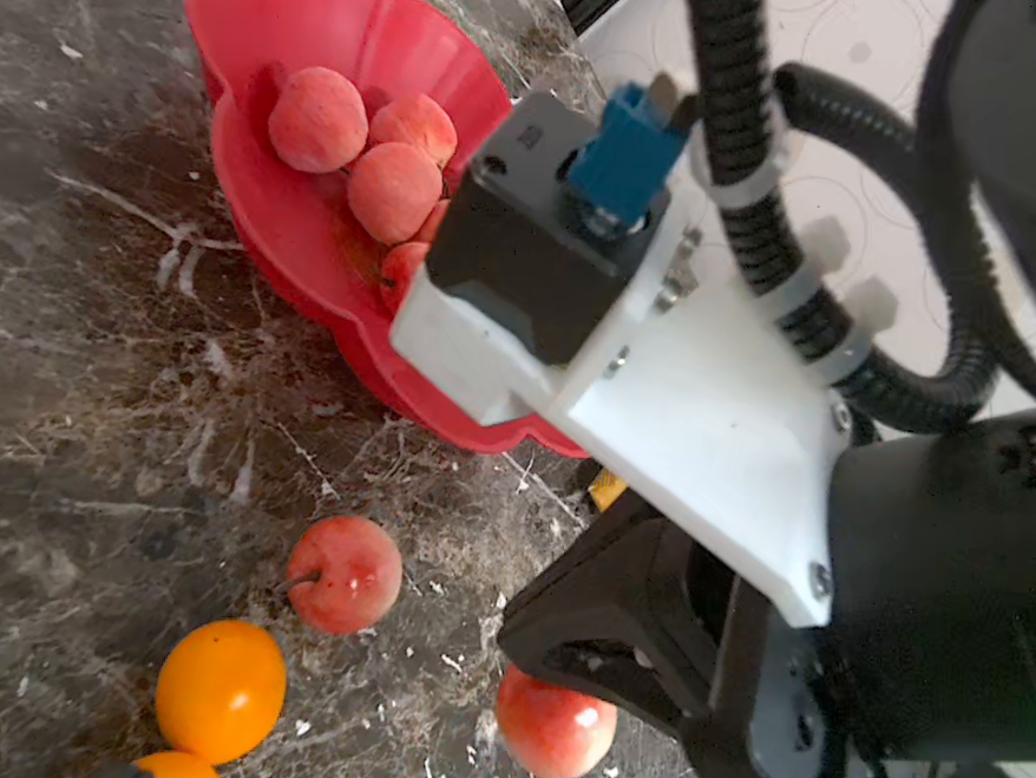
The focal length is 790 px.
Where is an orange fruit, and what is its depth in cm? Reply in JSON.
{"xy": [220, 691], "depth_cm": 20.4}
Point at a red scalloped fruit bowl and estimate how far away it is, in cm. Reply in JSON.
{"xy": [283, 12], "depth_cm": 34.9}
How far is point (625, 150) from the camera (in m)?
0.122
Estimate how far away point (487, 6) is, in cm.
63.7
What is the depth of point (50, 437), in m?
0.227
